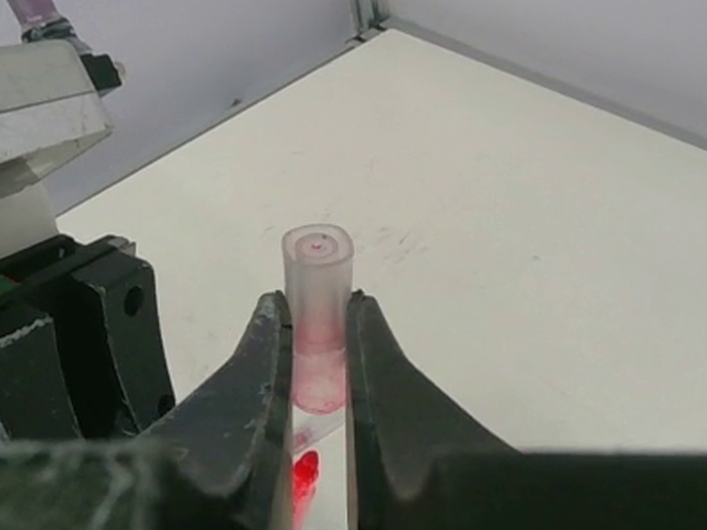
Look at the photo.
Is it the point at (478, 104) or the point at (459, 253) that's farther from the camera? The point at (478, 104).
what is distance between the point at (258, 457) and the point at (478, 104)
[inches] Around 26.1 inches.
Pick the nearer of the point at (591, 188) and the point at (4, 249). The point at (4, 249).
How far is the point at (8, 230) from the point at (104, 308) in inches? Around 1.2 inches.
